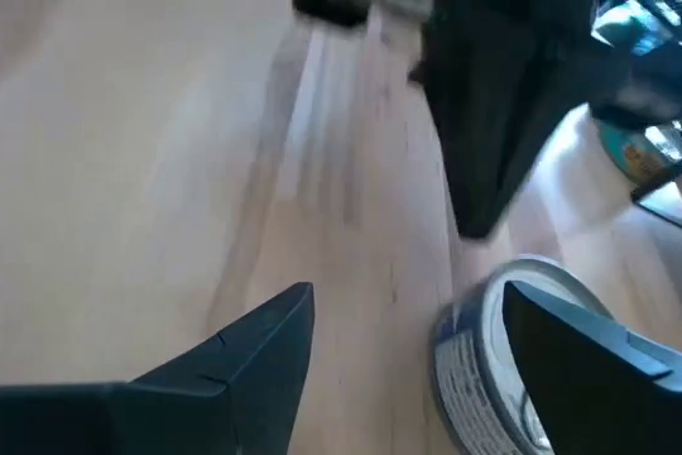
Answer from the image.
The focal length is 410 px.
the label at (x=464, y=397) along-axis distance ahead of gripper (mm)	13
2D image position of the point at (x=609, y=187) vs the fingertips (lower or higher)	higher
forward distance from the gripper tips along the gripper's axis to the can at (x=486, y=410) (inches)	0.2
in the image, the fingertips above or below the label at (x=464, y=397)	above
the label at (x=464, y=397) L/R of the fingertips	right
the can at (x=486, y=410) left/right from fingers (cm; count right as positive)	+2.5
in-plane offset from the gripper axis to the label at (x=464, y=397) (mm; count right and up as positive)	[+19, -46]
